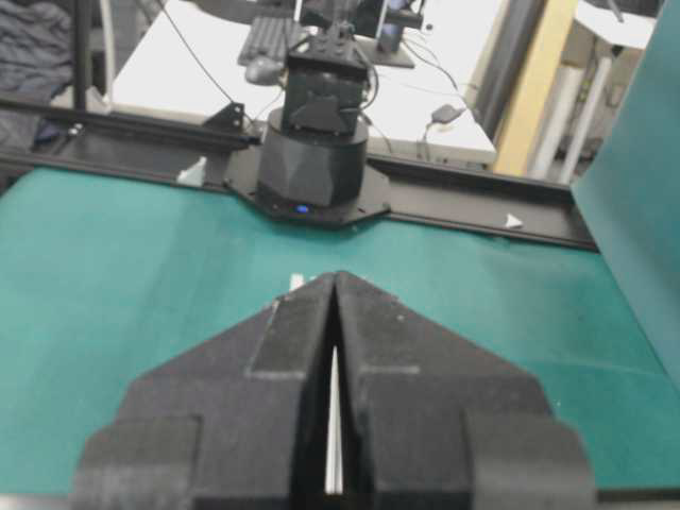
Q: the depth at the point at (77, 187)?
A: 0.763 m.
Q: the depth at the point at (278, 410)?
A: 0.078 m.
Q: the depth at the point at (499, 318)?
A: 0.698 m.
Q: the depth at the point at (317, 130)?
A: 0.731 m.
